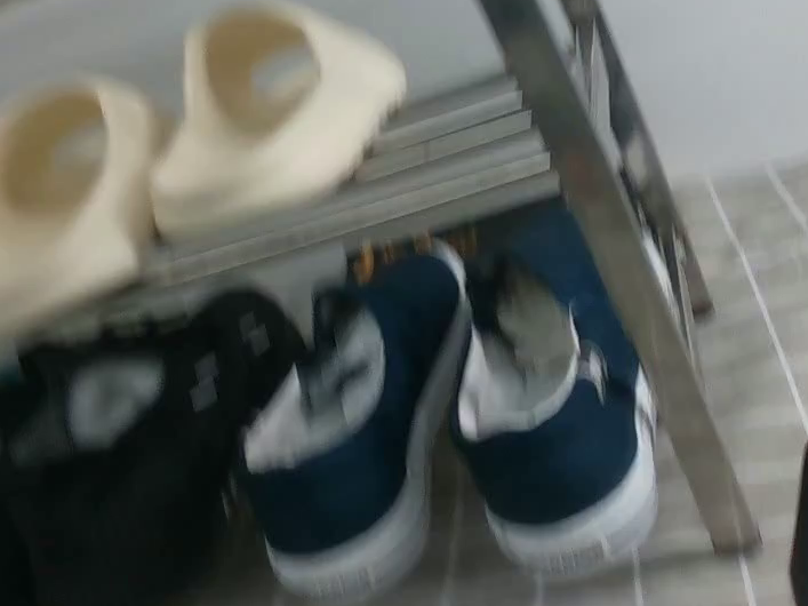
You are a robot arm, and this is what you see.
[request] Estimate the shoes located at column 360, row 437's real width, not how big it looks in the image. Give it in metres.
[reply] The shoes located at column 360, row 437: about 0.089 m.
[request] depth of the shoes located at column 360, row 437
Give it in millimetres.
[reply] Approximately 454 mm.
